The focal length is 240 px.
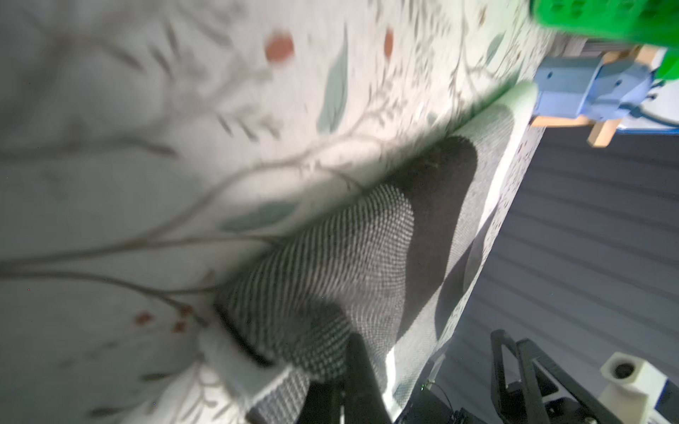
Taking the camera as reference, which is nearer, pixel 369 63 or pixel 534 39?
pixel 369 63

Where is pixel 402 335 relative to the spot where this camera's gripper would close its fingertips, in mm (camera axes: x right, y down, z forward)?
(42, 27, 64)

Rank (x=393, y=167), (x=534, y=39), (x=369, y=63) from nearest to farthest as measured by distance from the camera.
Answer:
(x=369, y=63) < (x=393, y=167) < (x=534, y=39)

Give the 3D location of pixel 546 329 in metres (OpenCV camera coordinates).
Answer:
(0.458, 0.243, 0.524)

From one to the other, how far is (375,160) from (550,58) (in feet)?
1.060

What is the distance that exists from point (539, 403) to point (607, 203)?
20.29 inches

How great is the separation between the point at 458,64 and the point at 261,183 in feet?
0.444

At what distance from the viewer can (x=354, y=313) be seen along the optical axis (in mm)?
97

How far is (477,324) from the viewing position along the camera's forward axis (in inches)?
23.52

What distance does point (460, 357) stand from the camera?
60.9 centimetres

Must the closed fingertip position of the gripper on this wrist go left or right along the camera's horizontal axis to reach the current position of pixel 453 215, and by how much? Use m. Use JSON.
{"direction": "right", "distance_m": 0.073}

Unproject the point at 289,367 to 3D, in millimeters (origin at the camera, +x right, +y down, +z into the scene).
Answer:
(-15, 44, 71)

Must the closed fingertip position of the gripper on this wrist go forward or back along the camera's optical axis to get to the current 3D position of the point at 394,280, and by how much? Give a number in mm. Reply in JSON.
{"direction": "forward", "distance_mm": 24}

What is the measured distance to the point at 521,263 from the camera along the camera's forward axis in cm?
56.6

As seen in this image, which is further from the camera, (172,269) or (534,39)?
(534,39)

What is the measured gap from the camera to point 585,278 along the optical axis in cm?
50.1

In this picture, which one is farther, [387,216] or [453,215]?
[453,215]

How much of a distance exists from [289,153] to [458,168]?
103 millimetres

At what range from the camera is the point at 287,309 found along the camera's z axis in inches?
2.97

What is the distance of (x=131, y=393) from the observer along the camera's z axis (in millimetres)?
66

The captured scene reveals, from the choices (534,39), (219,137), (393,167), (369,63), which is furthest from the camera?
(534,39)

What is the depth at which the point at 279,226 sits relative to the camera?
0.083 m

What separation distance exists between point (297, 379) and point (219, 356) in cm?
2.6

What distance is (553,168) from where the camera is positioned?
1.830 feet

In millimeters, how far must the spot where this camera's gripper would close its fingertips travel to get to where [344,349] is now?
15

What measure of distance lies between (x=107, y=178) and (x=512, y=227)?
71.8 centimetres

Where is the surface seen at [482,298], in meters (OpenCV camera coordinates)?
(0.362, 0.204, 0.599)
